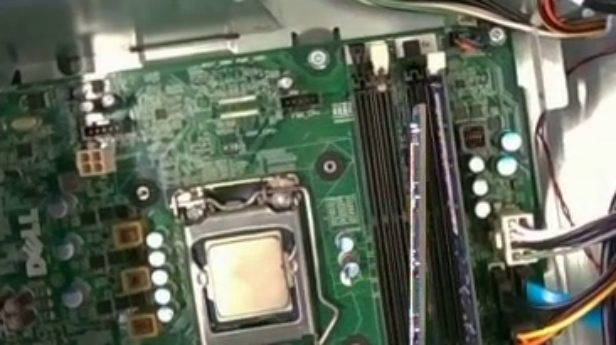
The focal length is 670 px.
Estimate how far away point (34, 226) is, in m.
0.265
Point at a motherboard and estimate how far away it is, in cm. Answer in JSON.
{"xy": [170, 273], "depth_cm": 26.6}
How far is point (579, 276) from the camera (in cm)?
28.8
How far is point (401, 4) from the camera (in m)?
0.266
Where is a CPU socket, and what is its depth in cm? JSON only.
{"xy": [249, 231], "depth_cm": 26.4}
